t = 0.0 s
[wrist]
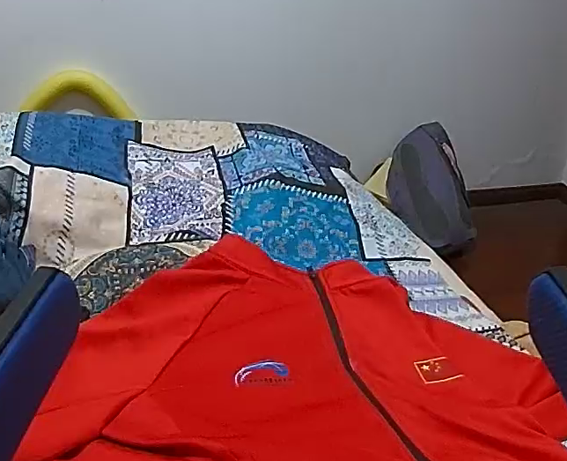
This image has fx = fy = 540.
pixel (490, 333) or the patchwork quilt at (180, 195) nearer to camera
Pixel (490, 333).
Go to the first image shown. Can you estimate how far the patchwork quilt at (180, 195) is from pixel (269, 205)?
0.158 m.
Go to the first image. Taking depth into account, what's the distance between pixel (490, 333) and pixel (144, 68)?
1.332 m.
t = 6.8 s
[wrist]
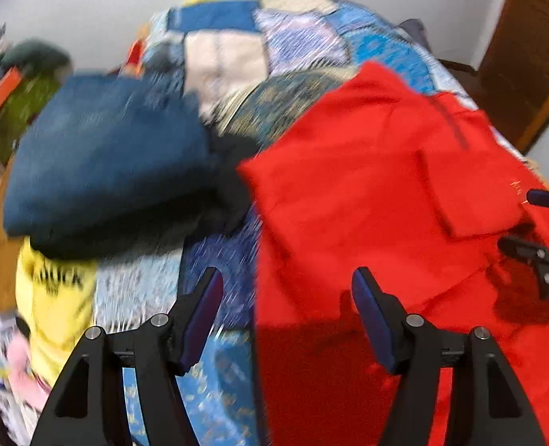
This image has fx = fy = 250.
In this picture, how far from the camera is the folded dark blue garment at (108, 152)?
0.164 m.
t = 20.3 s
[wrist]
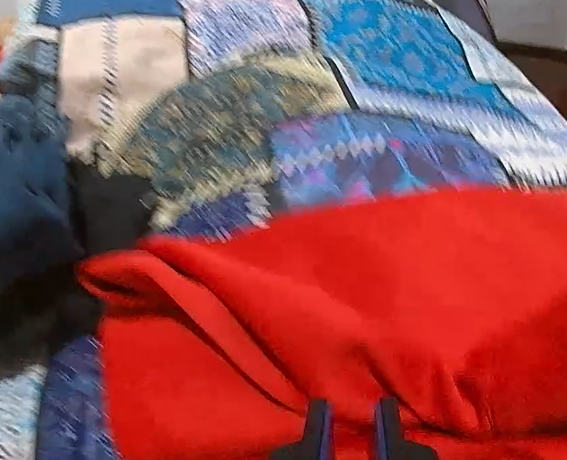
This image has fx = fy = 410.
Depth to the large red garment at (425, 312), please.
0.187 m.
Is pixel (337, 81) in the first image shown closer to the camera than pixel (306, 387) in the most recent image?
No.
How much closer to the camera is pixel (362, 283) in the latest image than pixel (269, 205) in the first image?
0.652 m.
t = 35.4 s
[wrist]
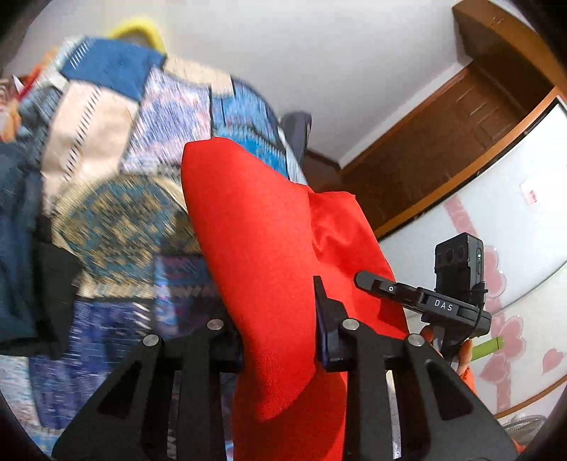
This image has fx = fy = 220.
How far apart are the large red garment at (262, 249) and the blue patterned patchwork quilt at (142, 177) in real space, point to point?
0.245 m.
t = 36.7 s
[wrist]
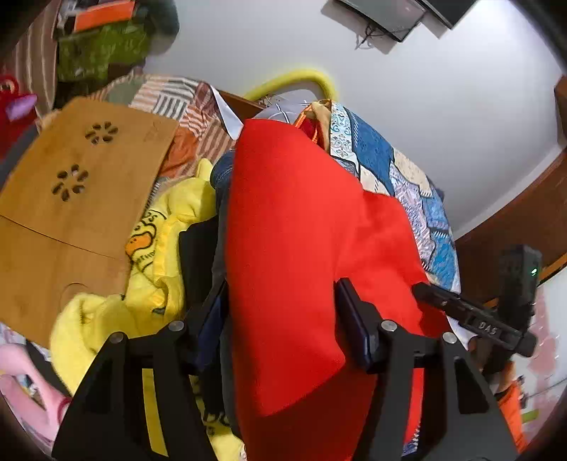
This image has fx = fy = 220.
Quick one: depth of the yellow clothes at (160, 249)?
0.248 m.
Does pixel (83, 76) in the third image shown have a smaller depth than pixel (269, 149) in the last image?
No.
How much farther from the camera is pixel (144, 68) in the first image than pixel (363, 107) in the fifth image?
0.531 m.
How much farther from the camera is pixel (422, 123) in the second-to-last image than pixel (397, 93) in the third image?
1.131 m.
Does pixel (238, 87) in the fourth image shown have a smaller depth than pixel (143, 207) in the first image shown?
Yes.
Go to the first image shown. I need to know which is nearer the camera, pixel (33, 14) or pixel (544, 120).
Pixel (33, 14).
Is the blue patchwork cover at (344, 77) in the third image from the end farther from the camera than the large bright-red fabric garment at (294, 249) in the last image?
Yes.
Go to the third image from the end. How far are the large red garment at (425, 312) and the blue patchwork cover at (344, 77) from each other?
0.251 m.
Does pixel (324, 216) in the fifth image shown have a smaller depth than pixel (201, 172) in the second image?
Yes.
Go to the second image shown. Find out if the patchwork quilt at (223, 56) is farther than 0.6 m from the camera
No.
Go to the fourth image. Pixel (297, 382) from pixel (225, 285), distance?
0.053 m.
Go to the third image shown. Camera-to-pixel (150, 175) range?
0.355 m.
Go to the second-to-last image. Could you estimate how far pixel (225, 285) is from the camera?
0.093 m.
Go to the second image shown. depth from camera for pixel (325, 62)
0.335 m.
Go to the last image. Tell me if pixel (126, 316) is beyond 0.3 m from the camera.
No.
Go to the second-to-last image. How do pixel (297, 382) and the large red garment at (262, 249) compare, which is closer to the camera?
Pixel (297, 382).
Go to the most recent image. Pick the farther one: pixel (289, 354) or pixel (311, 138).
Pixel (311, 138).
